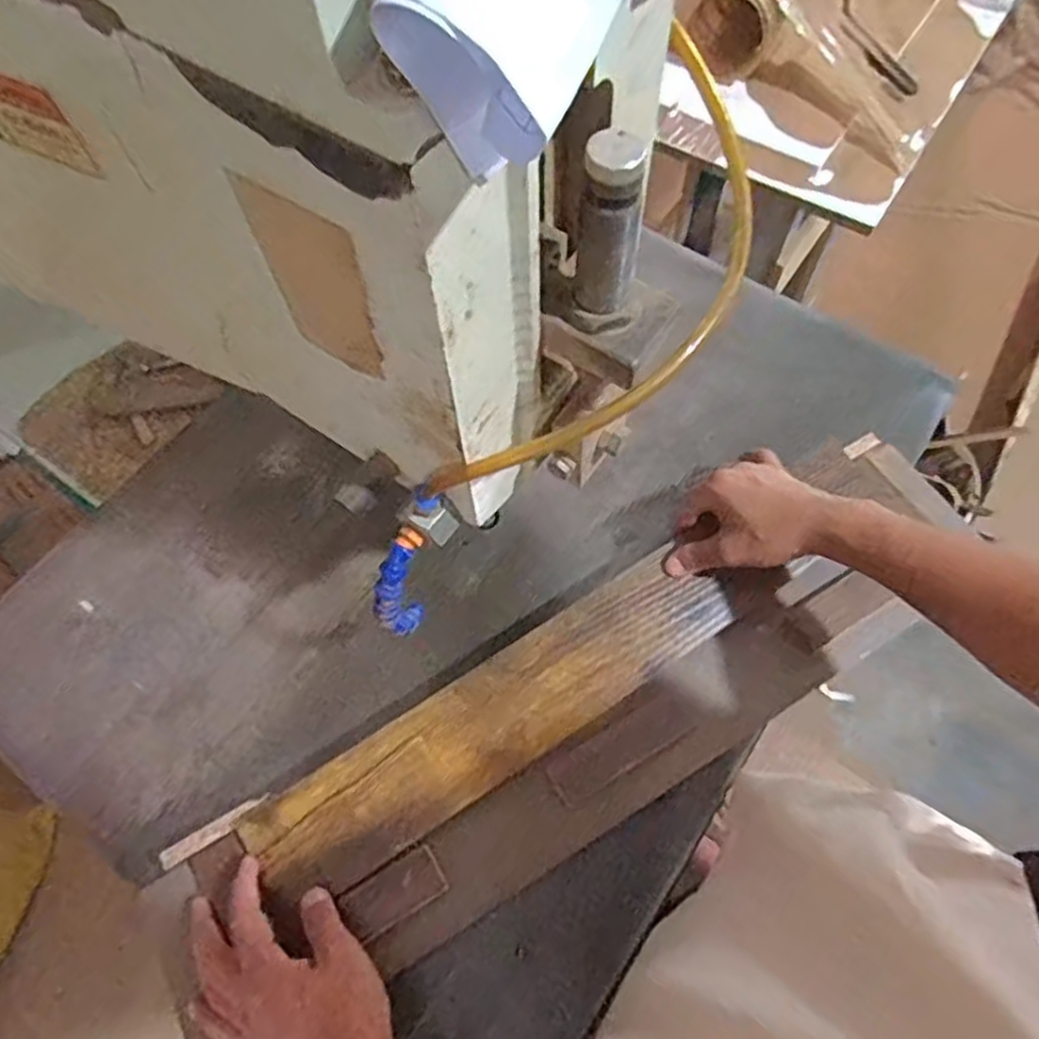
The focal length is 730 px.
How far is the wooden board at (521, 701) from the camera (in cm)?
54.6
